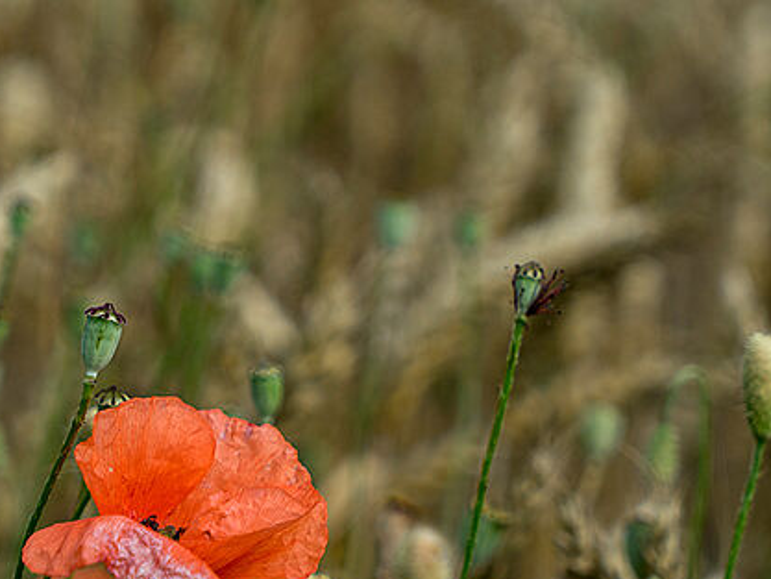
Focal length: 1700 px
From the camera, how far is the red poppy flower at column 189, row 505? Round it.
36 cm.
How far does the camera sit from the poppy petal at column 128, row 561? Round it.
31 cm.
